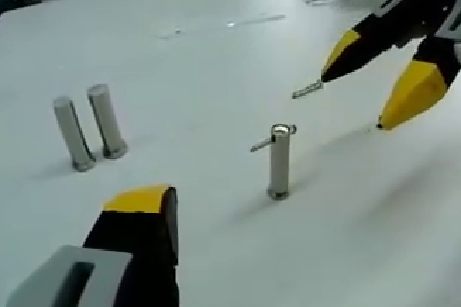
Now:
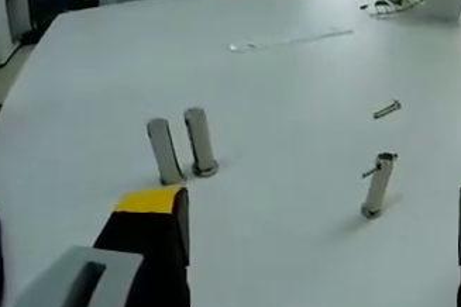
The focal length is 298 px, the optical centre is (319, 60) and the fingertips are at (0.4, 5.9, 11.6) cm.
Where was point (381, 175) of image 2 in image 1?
[278, 149]
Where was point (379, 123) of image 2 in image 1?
[297, 102]
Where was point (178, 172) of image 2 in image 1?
[87, 154]
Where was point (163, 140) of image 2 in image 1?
[70, 120]
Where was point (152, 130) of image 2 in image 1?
[59, 110]
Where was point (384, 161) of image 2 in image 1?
[279, 133]
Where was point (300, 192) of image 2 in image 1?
[205, 172]
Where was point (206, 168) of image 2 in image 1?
[114, 149]
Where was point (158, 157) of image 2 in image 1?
[67, 138]
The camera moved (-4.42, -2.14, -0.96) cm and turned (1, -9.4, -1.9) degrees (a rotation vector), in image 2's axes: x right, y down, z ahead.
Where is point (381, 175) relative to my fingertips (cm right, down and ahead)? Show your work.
Match in image 1: (278, 149)
Lens distortion: too large to triangulate
Estimated depth: about 20.5 cm
Right of the camera: about 4.5 cm
Down from the camera: about 8.5 cm
Offset = (right, down, depth) - fingertips = (4.5, 8.5, 20.5) - (0.4, 5.9, 11.6) = (4.1, 2.6, 8.9) cm
Between the fingers? no
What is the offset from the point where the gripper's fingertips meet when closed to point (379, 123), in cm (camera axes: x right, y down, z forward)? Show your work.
Match in image 1: (297, 102)
Lens distortion: too large to triangulate
Estimated depth: about 35.9 cm
Right of the camera: about 7.4 cm
Down from the camera: about 7.8 cm
Offset = (right, down, depth) - fingertips = (7.4, 7.8, 35.9) - (0.4, 5.9, 11.6) = (7.0, 1.9, 24.3) cm
Between the fingers? no
